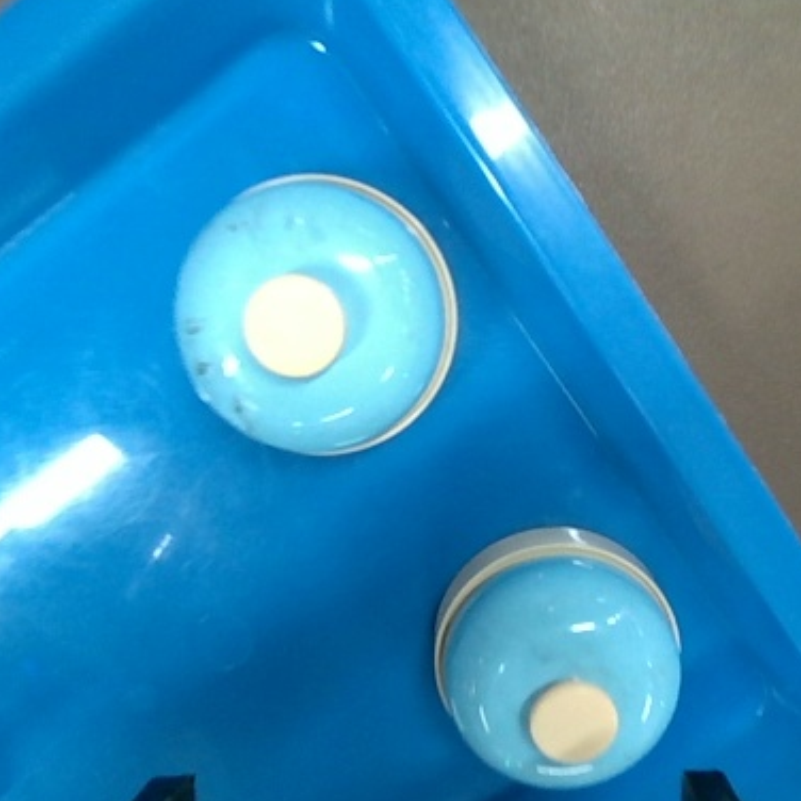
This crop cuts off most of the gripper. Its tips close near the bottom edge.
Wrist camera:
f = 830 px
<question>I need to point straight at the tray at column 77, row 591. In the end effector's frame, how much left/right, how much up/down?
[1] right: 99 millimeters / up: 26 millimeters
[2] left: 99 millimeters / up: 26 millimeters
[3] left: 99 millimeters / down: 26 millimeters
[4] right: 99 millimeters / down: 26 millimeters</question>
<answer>[2] left: 99 millimeters / up: 26 millimeters</answer>
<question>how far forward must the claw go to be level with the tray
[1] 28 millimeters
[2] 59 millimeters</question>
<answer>[2] 59 millimeters</answer>
